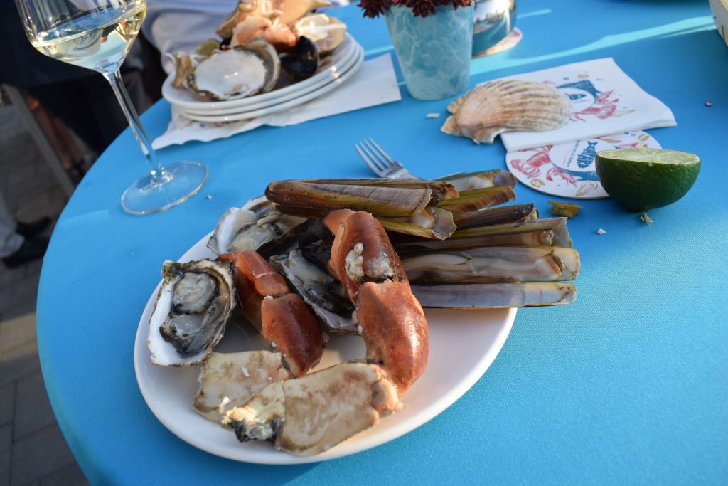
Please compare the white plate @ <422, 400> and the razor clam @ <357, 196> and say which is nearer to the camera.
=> the white plate
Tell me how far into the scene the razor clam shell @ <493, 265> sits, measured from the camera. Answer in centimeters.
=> roughly 46.6 cm
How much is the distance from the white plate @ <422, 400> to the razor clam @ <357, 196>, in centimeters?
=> roughly 15.5 cm
